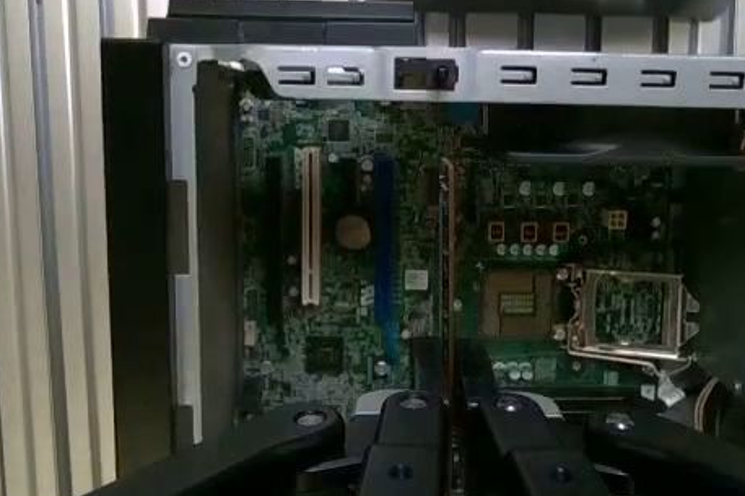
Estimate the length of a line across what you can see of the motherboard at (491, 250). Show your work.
Actual span ≈ 24.8 cm
Edges: (243, 255), (675, 247)
Span in the image = √((675 - 243)² + (255 - 247)²) = 432 px
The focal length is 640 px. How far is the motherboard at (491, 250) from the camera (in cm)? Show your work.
Depth = focal length × actual span / span in the image = 640 × 24.8 / 432 = 36.7 cm
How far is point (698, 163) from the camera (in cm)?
22.0
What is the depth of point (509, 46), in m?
0.367
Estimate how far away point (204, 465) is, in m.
0.094
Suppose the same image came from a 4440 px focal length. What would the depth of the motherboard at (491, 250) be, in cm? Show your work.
Depth = focal length × actual span / span in the image = 4440 × 24.8 / 432 = 254.9 cm
